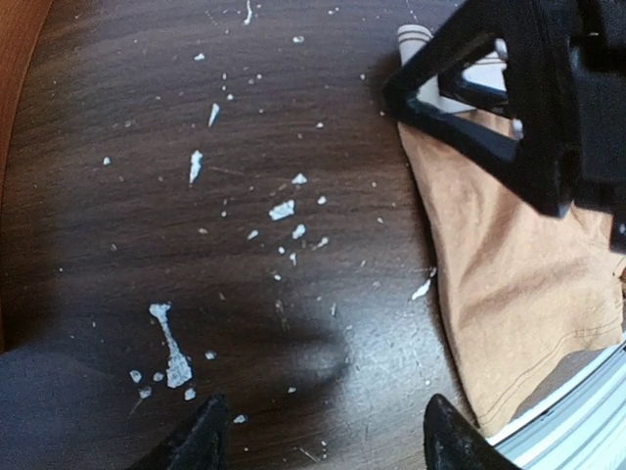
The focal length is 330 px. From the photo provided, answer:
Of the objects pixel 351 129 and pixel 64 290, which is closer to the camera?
pixel 64 290

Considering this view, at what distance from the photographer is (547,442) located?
161 mm

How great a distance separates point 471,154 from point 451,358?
0.093m

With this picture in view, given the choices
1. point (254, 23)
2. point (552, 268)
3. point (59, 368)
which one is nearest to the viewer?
point (59, 368)

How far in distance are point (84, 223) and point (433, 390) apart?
16.3 centimetres

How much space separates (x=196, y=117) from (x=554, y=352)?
21.9 centimetres

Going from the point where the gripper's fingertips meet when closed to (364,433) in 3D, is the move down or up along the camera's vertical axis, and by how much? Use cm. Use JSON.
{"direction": "down", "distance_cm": 2.9}

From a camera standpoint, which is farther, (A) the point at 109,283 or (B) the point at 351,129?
(B) the point at 351,129

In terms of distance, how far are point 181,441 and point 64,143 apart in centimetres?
11.7

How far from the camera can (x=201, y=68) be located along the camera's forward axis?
0.384ft

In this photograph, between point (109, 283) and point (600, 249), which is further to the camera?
point (600, 249)

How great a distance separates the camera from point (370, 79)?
0.138 metres

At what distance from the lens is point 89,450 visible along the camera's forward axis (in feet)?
0.304

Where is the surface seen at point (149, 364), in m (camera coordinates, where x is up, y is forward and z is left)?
(-0.044, 0.104, 0.064)

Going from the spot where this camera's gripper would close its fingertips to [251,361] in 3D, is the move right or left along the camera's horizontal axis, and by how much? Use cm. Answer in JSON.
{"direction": "left", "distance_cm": 2.7}

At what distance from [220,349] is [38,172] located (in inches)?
4.05

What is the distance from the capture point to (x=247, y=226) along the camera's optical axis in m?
0.119

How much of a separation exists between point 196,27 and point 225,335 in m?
0.131

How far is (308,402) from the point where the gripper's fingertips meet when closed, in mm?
29

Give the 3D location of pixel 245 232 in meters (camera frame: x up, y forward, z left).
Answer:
(0.004, 0.118, 0.028)

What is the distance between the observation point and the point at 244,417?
0.113 m

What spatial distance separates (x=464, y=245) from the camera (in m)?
0.138

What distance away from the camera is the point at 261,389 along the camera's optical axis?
11.5 centimetres

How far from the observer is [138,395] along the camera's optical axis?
10.2 cm

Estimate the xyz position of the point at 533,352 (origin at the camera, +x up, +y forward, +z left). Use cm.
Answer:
(-5.8, 14.6, -11.4)

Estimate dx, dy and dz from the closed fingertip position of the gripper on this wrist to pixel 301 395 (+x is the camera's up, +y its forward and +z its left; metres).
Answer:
(-0.006, 0.026, 0.009)

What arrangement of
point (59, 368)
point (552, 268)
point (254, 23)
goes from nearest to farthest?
point (59, 368) → point (254, 23) → point (552, 268)
